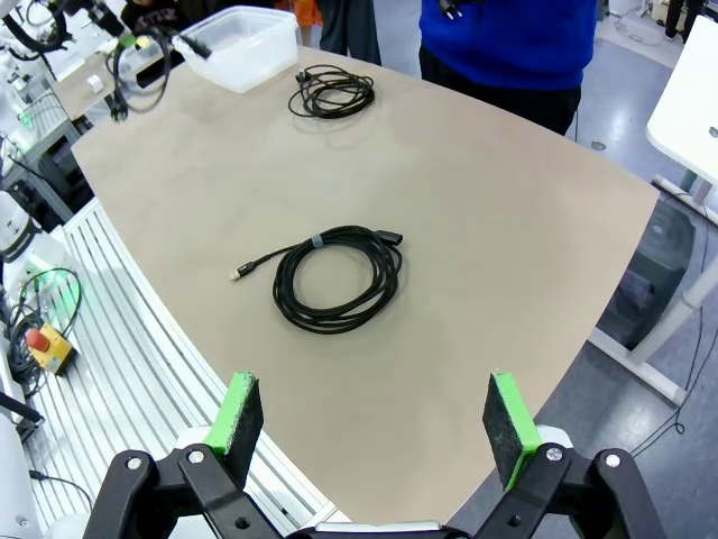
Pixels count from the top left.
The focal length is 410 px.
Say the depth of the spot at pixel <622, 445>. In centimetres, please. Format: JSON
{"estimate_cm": 104.3}
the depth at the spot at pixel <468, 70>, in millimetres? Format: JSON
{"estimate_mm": 774}
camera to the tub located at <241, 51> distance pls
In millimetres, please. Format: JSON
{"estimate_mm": 702}
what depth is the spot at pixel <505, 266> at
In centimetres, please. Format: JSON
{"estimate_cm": 45.9}
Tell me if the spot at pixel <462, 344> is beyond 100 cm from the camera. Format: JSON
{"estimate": false}
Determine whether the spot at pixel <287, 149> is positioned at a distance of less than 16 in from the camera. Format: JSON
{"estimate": false}
